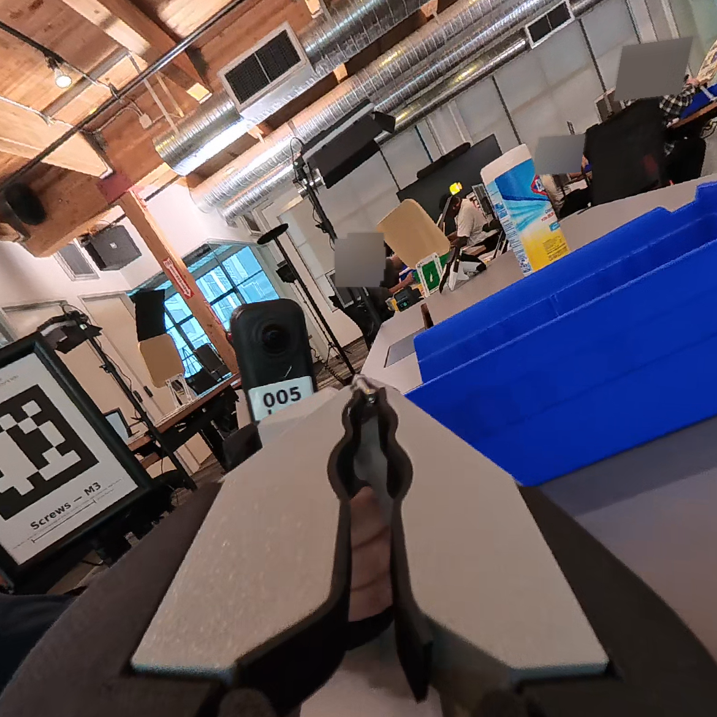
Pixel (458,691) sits 0.063 m from the camera.
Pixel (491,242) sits 3.450 m from the camera.
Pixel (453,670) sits 0.062 m from the camera.
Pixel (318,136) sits 1.708 m from the camera.
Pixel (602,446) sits 0.306 m from the camera.
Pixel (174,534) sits 0.080 m from the camera.
